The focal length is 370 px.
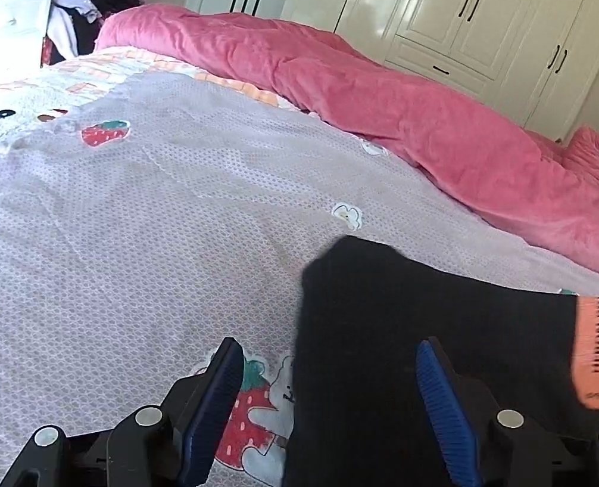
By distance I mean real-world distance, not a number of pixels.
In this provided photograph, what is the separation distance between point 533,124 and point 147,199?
9.728ft

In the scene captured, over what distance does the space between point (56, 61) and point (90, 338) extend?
152.1 centimetres

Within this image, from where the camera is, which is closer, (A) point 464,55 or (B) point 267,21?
(B) point 267,21

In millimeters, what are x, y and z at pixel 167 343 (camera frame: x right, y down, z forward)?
(-77, 57, 198)

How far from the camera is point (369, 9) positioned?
212.8cm

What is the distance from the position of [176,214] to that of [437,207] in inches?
12.96

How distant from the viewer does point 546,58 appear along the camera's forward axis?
202.1cm

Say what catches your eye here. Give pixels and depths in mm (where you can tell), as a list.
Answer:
- pink duvet (448,128): 529 mm
- lilac bedsheet (90,235): 235 mm
- black garment (388,331)

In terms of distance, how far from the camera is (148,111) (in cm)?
41.2

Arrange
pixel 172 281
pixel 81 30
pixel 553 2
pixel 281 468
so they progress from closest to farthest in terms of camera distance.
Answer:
pixel 281 468
pixel 172 281
pixel 81 30
pixel 553 2

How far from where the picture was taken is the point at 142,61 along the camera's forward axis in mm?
607

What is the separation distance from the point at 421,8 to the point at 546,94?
3.817 ft

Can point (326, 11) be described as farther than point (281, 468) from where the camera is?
Yes

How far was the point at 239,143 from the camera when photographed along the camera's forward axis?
1.325 ft

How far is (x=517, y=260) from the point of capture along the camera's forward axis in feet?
1.36

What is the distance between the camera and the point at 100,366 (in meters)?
0.17

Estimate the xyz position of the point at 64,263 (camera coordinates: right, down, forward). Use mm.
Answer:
(-158, 12, 209)

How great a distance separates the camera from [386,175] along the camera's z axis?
46.7cm
